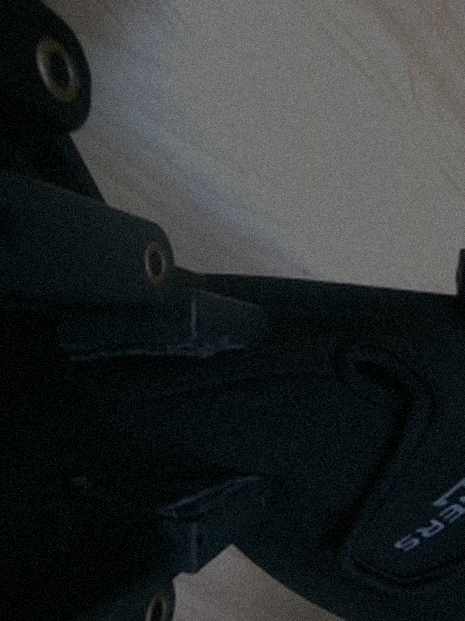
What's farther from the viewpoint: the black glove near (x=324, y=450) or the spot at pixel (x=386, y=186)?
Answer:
The spot at pixel (x=386, y=186)
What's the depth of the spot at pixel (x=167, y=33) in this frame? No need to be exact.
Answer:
242 mm
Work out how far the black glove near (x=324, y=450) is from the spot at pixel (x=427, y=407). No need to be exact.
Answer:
20 mm
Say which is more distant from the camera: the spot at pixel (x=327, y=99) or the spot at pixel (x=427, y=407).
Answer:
The spot at pixel (x=327, y=99)
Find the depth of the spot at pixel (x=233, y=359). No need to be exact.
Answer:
91 mm
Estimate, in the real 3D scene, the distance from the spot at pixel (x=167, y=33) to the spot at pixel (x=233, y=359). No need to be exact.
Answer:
204 mm
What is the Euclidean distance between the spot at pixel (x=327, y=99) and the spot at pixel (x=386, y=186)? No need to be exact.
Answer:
56 mm
